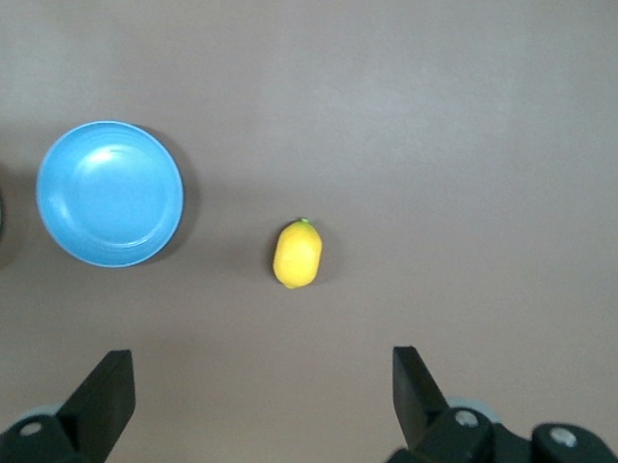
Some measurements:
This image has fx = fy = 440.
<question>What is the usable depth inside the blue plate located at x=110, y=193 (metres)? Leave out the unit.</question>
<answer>0.016</answer>
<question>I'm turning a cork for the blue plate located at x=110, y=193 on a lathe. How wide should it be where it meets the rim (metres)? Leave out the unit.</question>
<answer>0.189</answer>
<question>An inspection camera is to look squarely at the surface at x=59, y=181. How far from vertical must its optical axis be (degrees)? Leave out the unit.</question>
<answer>23</answer>
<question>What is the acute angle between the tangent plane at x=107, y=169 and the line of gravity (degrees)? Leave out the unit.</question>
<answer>89</answer>
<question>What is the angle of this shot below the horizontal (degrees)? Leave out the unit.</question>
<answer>78</answer>
